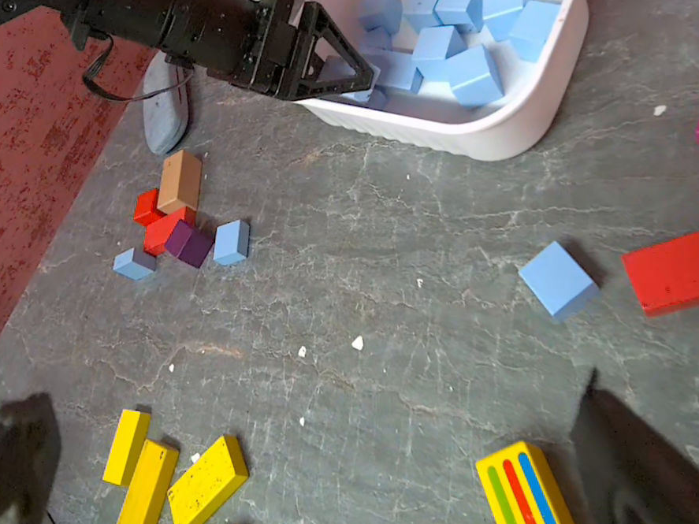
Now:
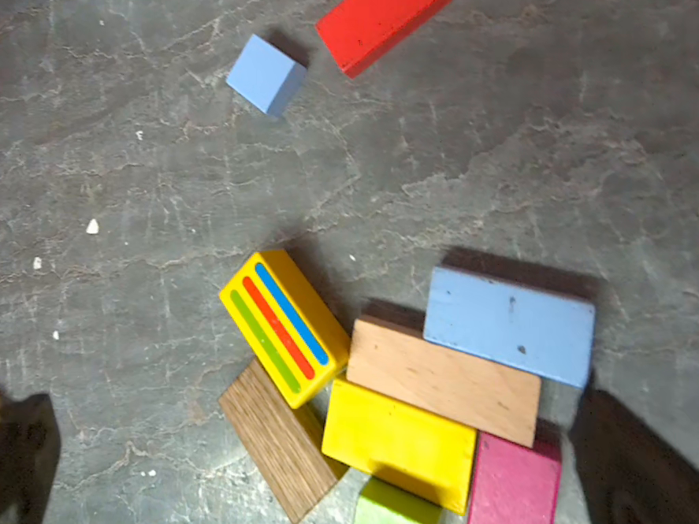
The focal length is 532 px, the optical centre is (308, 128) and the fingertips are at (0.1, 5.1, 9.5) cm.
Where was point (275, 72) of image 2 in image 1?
[572, 284]
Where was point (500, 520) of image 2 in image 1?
out of view
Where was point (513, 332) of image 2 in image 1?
out of view
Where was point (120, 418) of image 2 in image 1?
out of view
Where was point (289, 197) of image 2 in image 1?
[555, 401]
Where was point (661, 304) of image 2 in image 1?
out of view
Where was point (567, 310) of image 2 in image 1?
out of view
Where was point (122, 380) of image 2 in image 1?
[351, 492]
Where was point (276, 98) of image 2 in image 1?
[565, 306]
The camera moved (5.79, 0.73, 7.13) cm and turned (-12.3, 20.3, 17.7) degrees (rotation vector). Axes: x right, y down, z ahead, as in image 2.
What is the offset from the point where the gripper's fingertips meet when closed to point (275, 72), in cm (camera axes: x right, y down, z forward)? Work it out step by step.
Match in image 1: (572, 284)
Lens distortion: small
Corrected for the turn = (572, 284) rotated by (12.3, -20.3, -17.7) degrees = (376, 108)
Shift in x = 376 - 275 = 101 px
Pixels from centre = 376 - 308 = 68 px
Depth = (focal length · move right - pixels from centre · move ahead) / shift = (532 · 5.79 - 68 · 7.13) / 101 = (3080.28 - 484.84) / 101 = 2595.44 / 101 = 25.7 cm
Right of the camera = (x - centre x) · depth / focal length = (275 - 308) · 25.7 / 532 = -1.6 cm
Down from the camera = (y - centre y) · depth / focal length = (72 - 128) · 25.7 / 532 = -2.7 cm
Offset = (right, down, depth) - fingertips = (-1.6, -2.7, 25.7) - (0.1, 5.1, 9.5) = (-1.7, -7.8, 16.2) cm
Would the fingertips close on that exact spot? no
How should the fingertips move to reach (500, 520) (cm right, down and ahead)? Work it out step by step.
Match in image 1: out of view, so can't triangulate
Estimated depth ≈ 19.4 cm
Right of the camera ≈ 7.0 cm
Down from the camera ≈ 13.4 cm
Offset = (right, down, depth) - fingertips = (7.0, 13.4, 19.4) - (0.1, 5.1, 9.5) = (6.9, 8.3, 9.9) cm
Would the fingertips close on that exact spot? no
